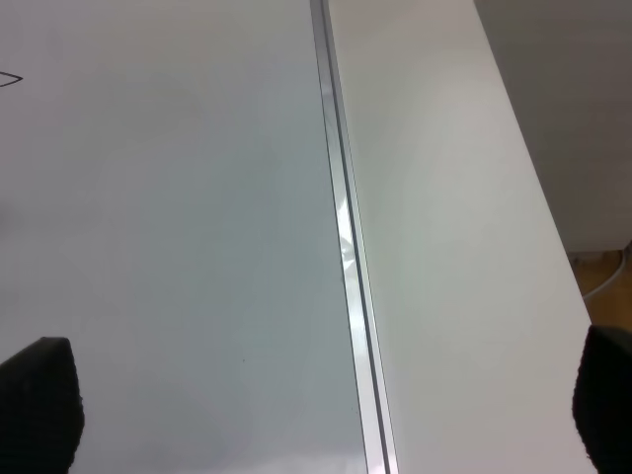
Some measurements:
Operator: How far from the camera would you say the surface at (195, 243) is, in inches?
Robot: About 17 in from the camera.
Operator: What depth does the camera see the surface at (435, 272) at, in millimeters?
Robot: Approximately 446 mm.
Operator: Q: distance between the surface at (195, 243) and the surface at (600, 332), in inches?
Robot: I'd say 14 in.
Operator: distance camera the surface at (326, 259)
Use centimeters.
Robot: It's 44 cm away.
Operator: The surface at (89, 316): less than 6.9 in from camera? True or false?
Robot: false
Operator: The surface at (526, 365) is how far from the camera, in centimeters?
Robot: It's 41 cm away.
